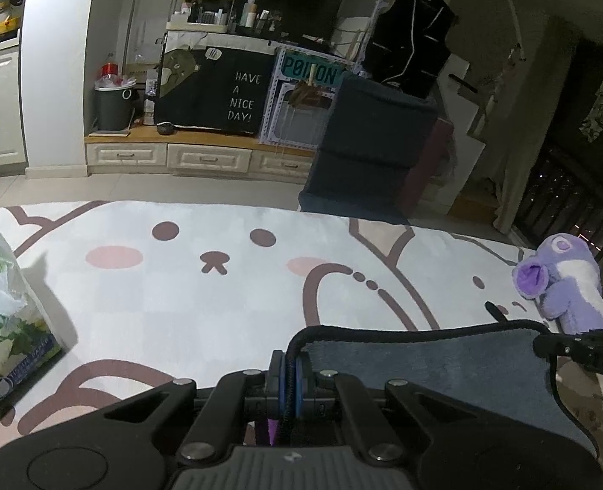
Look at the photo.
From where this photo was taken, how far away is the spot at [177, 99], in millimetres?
around 1563 millimetres

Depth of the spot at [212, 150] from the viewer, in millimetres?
around 1713 millimetres

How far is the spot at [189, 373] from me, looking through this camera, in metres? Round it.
around 0.17 metres

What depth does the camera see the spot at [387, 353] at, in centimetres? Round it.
around 19 centimetres

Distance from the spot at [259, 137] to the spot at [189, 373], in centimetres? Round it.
around 179 centimetres

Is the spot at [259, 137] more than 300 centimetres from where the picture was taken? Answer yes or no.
no

